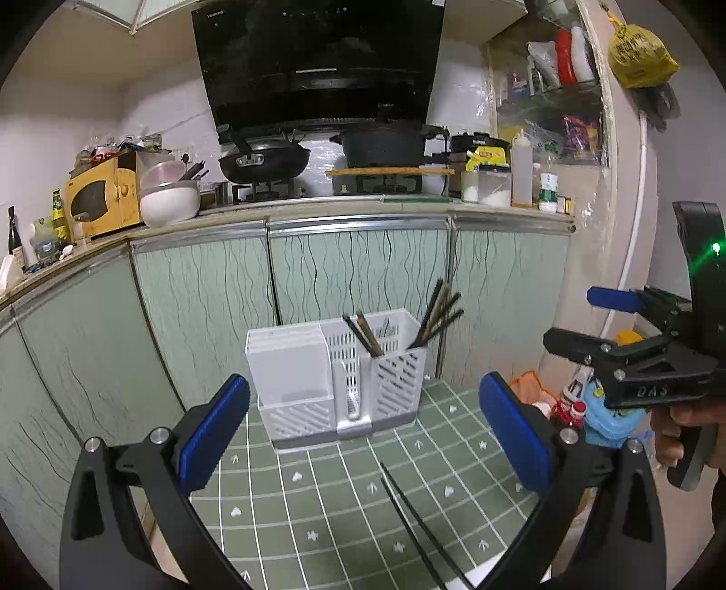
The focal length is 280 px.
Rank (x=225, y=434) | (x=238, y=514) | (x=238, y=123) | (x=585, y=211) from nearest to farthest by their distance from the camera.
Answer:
(x=225, y=434) → (x=238, y=514) → (x=585, y=211) → (x=238, y=123)

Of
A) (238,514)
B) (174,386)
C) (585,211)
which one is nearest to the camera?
(238,514)

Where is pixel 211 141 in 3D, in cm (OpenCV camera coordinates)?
(-68.6, -72.2, 98.4)

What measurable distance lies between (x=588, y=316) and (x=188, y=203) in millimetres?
1198

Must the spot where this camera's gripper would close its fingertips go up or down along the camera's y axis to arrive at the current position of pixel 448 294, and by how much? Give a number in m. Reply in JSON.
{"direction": "up", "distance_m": 0.041}

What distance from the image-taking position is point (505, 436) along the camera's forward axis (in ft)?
0.266

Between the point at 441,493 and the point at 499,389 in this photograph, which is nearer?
the point at 499,389

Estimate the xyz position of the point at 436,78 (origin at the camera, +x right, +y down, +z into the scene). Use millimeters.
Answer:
(340, -1017, 947)

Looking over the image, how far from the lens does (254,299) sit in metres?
0.693

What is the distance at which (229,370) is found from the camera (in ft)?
2.542

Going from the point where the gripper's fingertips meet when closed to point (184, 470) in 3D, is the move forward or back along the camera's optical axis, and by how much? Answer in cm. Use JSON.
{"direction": "back", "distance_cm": 7.5}

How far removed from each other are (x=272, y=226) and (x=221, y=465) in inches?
20.52

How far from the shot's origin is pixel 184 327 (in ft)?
2.313

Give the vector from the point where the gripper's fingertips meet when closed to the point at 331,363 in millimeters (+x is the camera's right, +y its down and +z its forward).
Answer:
(-39, 43, 206)

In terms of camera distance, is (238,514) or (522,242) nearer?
(238,514)

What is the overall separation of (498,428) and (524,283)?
77.2 cm

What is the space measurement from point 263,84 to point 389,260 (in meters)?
0.853

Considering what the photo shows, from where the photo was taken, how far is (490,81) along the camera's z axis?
922 mm

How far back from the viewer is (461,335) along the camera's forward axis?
0.768 metres

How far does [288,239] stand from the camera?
2.104 ft

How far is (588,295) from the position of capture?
19.9cm

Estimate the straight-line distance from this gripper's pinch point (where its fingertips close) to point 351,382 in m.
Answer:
0.249

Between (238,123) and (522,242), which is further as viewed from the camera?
(238,123)

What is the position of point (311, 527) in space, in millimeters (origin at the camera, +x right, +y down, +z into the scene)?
(-66, 289, 264)

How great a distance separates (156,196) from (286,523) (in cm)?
76.7

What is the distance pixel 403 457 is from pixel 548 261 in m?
0.700

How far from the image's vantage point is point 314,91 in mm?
841
